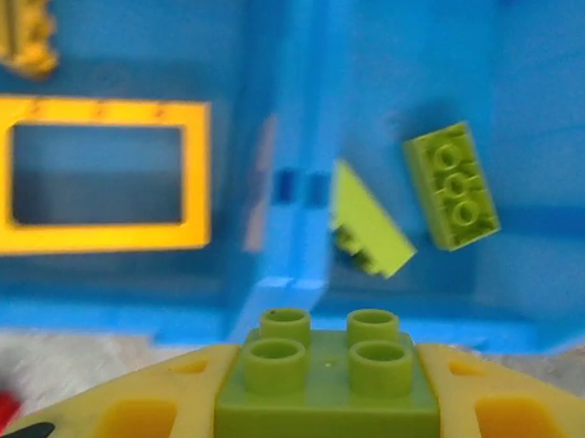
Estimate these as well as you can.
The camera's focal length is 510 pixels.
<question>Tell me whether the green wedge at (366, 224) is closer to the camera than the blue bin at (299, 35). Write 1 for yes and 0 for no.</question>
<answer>0</answer>
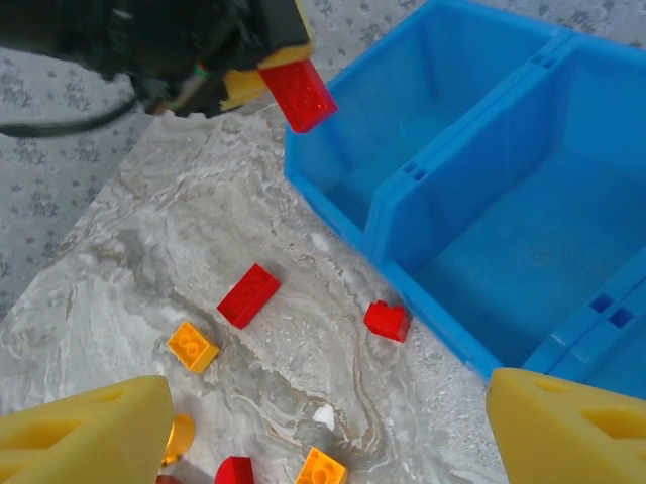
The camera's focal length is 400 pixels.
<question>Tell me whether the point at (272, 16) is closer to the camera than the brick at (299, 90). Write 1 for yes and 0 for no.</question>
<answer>1</answer>
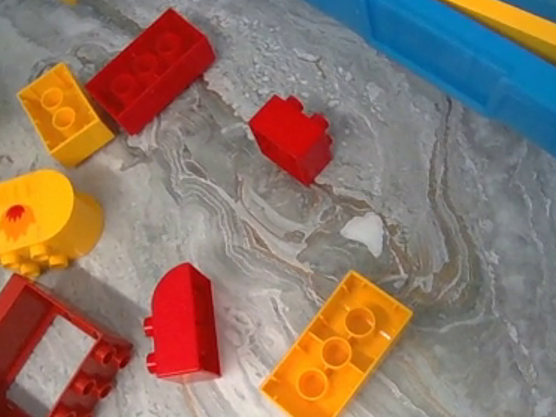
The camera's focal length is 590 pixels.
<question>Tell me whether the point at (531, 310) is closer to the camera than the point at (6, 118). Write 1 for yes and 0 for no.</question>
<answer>1</answer>
